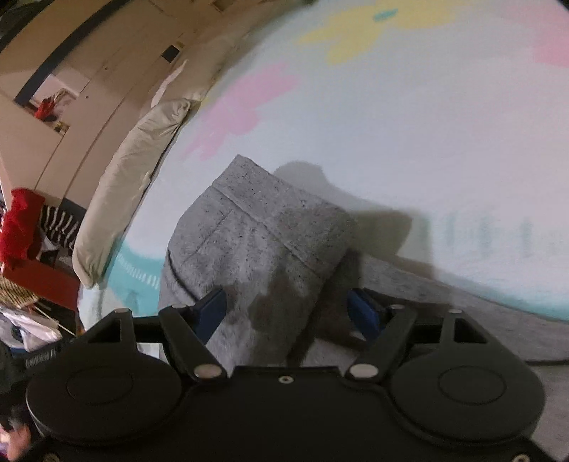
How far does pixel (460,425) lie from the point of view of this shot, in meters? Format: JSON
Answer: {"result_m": 0.03}
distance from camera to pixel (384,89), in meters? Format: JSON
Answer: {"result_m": 0.23}
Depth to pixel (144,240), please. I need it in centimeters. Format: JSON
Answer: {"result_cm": 44}
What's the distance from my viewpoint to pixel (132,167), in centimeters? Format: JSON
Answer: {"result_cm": 56}
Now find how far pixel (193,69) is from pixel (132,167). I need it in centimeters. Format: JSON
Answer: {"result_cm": 40}
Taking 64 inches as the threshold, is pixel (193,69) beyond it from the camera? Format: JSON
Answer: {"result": false}
